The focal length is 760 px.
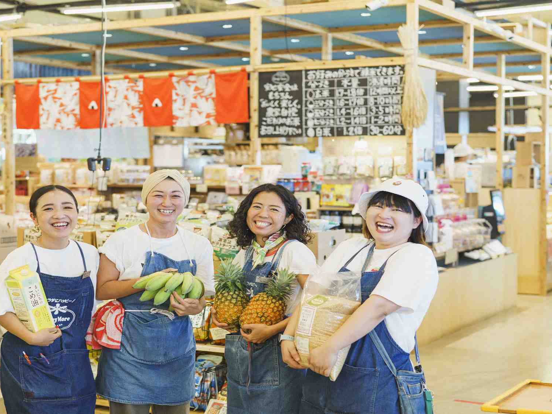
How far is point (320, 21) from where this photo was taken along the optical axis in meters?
8.33

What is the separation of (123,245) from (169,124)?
4724mm

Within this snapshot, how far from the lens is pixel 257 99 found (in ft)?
24.7

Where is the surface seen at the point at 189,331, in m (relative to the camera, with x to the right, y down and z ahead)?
(-0.40, 0.57, 3.46)

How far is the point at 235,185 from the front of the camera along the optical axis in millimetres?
8169

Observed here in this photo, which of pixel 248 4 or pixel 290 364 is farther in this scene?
pixel 248 4

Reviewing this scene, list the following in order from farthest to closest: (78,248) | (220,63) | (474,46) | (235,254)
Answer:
(220,63) > (474,46) > (235,254) > (78,248)

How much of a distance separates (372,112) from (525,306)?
399cm

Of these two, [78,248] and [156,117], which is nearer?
[78,248]

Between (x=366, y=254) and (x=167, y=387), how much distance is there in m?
1.12

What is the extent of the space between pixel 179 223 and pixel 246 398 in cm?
230

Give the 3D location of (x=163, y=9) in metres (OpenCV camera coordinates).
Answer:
(-2.00, -3.52, 13.44)

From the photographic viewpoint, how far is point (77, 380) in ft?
10.6

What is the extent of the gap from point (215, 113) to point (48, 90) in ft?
6.93

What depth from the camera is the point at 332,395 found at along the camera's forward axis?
2.77 m

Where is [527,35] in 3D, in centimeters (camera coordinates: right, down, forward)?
(339, -232, 1039)

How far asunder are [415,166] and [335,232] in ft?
6.93

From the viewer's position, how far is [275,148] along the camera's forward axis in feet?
36.9

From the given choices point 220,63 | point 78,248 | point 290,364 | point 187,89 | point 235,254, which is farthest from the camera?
point 220,63

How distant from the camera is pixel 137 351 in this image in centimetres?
327

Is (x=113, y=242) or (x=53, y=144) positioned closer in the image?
(x=113, y=242)

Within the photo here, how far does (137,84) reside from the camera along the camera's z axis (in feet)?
26.5

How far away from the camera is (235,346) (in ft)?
10.4
